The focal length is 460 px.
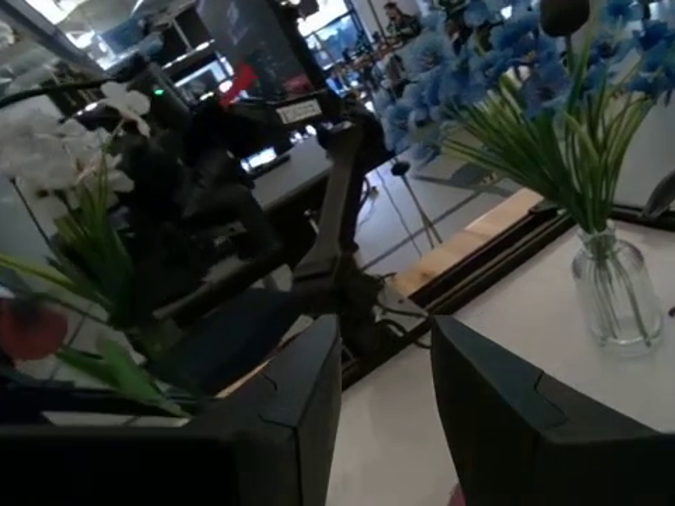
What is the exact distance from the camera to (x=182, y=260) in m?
0.36

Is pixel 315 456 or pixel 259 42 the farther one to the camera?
pixel 259 42

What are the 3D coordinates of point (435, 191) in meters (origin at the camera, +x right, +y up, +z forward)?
(0.716, 0.448, 3.349)

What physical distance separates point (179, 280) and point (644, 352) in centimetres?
42.1

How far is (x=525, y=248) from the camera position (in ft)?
2.09

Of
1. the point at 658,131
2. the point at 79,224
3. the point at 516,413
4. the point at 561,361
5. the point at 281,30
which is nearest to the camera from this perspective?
the point at 516,413

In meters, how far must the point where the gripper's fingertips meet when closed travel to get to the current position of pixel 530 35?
0.28

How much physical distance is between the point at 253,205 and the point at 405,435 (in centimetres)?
28.8

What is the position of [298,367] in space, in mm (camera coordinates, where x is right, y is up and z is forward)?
(-6, -19, 76)

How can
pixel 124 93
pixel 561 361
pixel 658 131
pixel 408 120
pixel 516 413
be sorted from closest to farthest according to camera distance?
pixel 516 413, pixel 408 120, pixel 124 93, pixel 561 361, pixel 658 131

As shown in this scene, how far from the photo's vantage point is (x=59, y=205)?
1.052 feet

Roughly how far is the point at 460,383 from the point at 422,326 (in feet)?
1.71

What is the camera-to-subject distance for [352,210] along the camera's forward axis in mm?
616

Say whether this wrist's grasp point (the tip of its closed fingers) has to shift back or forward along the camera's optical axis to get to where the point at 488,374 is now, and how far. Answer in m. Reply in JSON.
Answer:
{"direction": "back", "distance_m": 0.034}

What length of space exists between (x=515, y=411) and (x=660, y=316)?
0.45 m

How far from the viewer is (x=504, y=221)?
73.4 cm

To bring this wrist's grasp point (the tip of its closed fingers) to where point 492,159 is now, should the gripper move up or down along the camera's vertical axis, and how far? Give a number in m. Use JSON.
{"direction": "up", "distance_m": 0.090}

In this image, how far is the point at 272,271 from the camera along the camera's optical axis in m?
1.05

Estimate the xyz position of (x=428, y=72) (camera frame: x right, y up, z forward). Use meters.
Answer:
(0.058, 0.115, 0.291)

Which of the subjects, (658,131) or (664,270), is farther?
(658,131)

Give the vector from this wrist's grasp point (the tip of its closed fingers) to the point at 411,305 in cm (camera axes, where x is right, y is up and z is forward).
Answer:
(8.8, -5.3, 51.4)

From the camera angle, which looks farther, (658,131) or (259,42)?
(658,131)

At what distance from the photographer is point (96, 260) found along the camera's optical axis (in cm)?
33.1

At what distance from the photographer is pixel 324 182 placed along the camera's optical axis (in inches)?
40.73

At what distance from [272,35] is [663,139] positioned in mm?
2412

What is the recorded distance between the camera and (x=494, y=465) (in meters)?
0.07

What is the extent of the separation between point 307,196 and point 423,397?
2.035 ft
